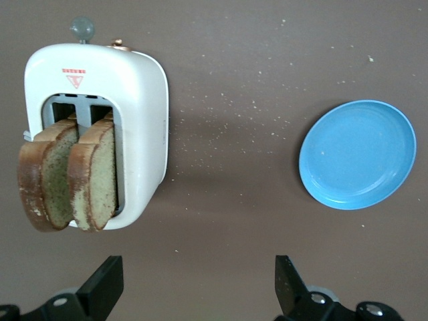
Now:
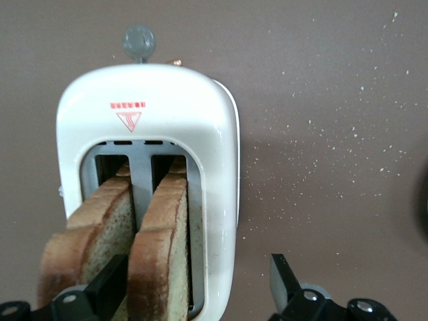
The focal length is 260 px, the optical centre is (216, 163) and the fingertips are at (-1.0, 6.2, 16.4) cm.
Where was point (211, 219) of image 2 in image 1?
[128, 148]
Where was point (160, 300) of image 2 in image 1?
[85, 176]
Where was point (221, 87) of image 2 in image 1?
[150, 64]
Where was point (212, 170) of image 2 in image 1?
[129, 117]
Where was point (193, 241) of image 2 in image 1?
[118, 163]
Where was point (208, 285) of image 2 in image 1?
[126, 191]
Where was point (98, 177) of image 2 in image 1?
[54, 118]
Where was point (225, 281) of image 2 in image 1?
[140, 191]
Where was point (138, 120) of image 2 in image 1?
[80, 81]
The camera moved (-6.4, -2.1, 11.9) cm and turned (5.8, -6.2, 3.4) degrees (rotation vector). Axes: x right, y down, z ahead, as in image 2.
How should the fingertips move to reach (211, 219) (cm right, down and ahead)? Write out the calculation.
Match in image 1: (128, 148)
Lens distortion: small
Corrected for the turn = (128, 148) rotated by (-5.8, 6.2, -3.4) degrees = (158, 179)
Disparity in x = 158 − 211 = -53 px
Pixels from centre = 158 − 216 = -58 px
Depth = (focal length × move right − pixels from centre × move ahead) / disparity = (260 × (-6.4) − (-58) × 11.9) / (-53) = (-1664 − (-690.2)) / (-53) = -973.8 / (-53) = 18.4 cm
Right of the camera = (x − centre x) × depth / focal length = (211 − 216) × 18.4 / 260 = -0.4 cm
Down from the camera = (y − centre y) × depth / focal length = (219 − 163) × 18.4 / 260 = 4.0 cm
From the fingertips = (right, down, depth) − fingertips = (-0.4, 4.0, 18.4) − (-1.0, 6.2, 16.4) = (0.6, -2.2, 2.0) cm
Between the fingers? no
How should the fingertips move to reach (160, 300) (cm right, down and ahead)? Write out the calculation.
Match in image 1: (85, 176)
Lens distortion: small
Corrected for the turn = (85, 176) rotated by (-5.8, 6.2, -3.4) degrees = (119, 208)
Disparity in y = 208 − 300 = -92 px
Pixels from centre = 208 − 163 = 45 px
Depth = (focal length × move down − pixels from centre × move ahead) / disparity = (260 × (-2.1) − 45 × 11.9) / (-92) = (-546 − 535.5) / (-92) = -1081.5 / (-92) = 11.8 cm
Right of the camera = (x − centre x) × depth / focal length = (160 − 216) × 11.8 / 260 = -2.5 cm
Down from the camera = (y − centre y) × depth / focal length = (300 − 163) × 11.8 / 260 = 6.2 cm
From the fingertips = (right, down, depth) − fingertips = (-2.5, 6.2, 11.8) − (-1.0, 6.2, 16.4) = (-1.5, 0.0, -4.6) cm
Between the fingers? maybe
